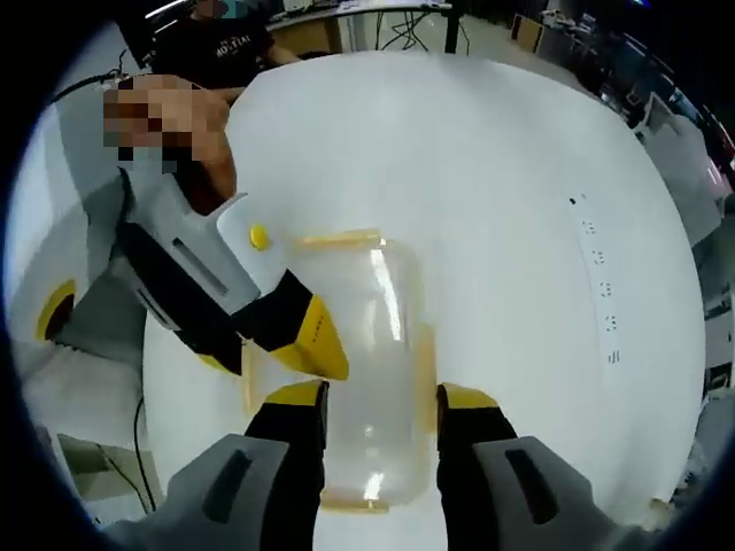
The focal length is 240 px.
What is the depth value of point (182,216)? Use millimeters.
Roughly 48 millimeters.

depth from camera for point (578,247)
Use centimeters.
Roughly 22.2 centimeters.

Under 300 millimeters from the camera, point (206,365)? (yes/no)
Yes.

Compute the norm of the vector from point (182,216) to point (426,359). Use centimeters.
Roughly 19.7 centimeters.

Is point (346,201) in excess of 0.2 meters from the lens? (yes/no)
Yes.

